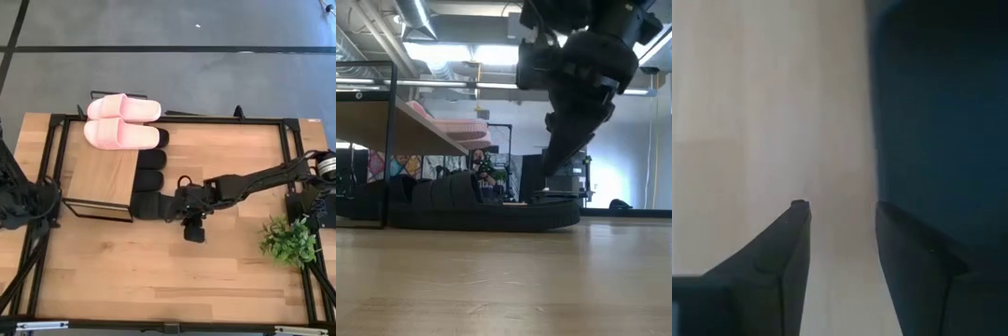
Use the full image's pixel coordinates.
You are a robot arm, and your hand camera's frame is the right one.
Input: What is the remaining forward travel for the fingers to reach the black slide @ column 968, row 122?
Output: Close to 6.5 centimetres.
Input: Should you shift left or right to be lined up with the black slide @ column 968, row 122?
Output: Easy: right.
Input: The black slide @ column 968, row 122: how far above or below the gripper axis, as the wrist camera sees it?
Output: Around 2.2 centimetres up, I think.
